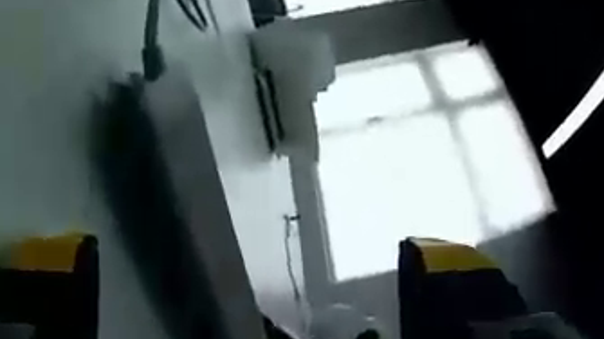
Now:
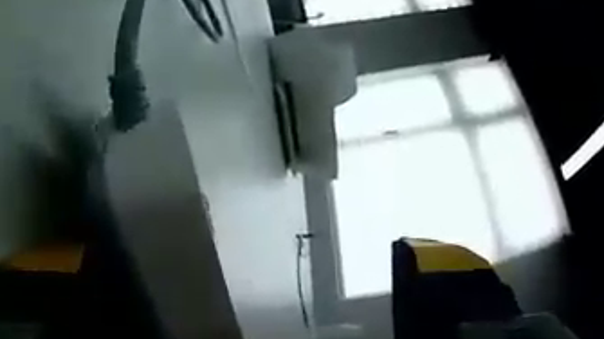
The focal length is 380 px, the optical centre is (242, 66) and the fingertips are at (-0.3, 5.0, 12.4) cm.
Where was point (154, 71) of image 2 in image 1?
[161, 56]
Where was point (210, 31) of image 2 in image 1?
[199, 26]
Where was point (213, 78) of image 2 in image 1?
[201, 68]
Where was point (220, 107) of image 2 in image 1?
[208, 95]
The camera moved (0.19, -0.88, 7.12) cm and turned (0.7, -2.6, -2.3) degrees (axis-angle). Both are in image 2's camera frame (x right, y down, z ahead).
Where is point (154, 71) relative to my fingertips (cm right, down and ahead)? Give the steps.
Same point in image 1: (161, 56)
Lens distortion: small
Without the rotation = (161, 56) rotated by (-0.7, 2.6, 2.3) degrees = (179, 58)
Parallax in x = 179 - 154 = 25 px
Pixels from centre = 179 - 242 = -63 px
Depth = (focal length × move right - pixels from centre × move ahead) / parallax = (380 × 0.19 - (-63) × 7.12) / 25 = (72.2 - (-448.56)) / 25 = 520.76 / 25 = 20.8 cm
Right of the camera = (x - centre x) × depth / focal length = (154 - 242) × 20.8 / 380 = -4.8 cm
Down from the camera = (y - centre y) × depth / focal length = (71 - 66) × 20.8 / 380 = 0.3 cm
From the fingertips = (right, down, depth) - fingertips = (-4.8, 0.3, 20.8) - (-0.3, 5.0, 12.4) = (-4.5, -4.7, 8.4) cm
Between the fingers? no
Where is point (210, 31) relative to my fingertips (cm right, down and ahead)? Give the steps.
Same point in image 1: (199, 26)
Lens distortion: small
Without the rotation = (199, 26) rotated by (-0.7, 2.6, 2.3) degrees = (218, 29)
Parallax in x = 218 - 210 = 8 px, too small to triangulate
Depth by eye ≈ 33.1 cm
Right of the camera = (x - centre x) × depth / focal length = (210 - 242) × 33.1 / 380 = -2.8 cm
Down from the camera = (y - centre y) × depth / focal length = (31 - 66) × 33.1 / 380 = -3.0 cm
From the fingertips = (right, down, depth) - fingertips = (-2.8, -3.0, 33.1) - (-0.3, 5.0, 12.4) = (-2.5, -8.0, 20.7) cm
Between the fingers? no
